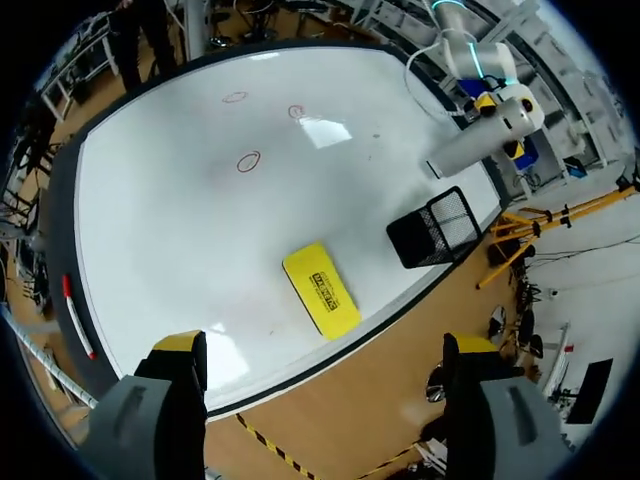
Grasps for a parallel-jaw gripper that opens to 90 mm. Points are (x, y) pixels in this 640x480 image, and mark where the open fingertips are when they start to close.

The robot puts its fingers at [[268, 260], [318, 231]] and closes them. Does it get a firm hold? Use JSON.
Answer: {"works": false, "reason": "slips"}

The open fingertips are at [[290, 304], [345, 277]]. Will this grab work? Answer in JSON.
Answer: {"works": true}

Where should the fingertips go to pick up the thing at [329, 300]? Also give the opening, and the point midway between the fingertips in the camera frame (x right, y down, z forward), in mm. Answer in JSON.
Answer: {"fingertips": [[293, 306], [343, 277]], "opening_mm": 71, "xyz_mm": [-7, 57, 248]}

